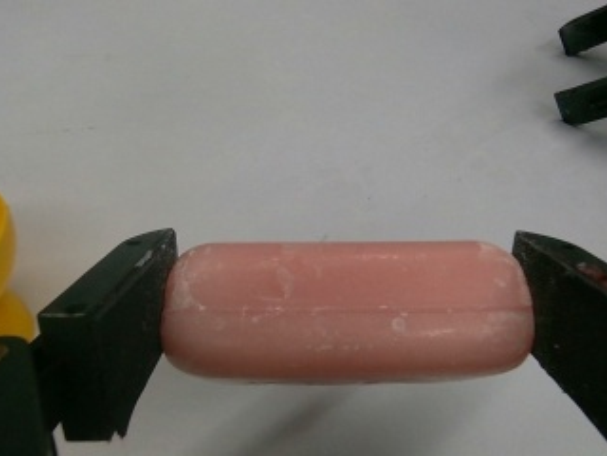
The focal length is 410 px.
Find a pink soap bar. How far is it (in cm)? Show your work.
Position in the image: (370, 310)
Opposite edges: (163, 314), (530, 311)
Size in pixels = √((530 − 163)² + (314 − 311)²) = 367 px
Physical size ≈ 7.2 cm
Depth = focal length × physical size ÷ size in pixels = 410 × 7.2 ÷ 367 = 8.0 cm
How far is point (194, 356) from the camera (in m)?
0.079
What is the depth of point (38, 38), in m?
0.285
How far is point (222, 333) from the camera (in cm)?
7.8
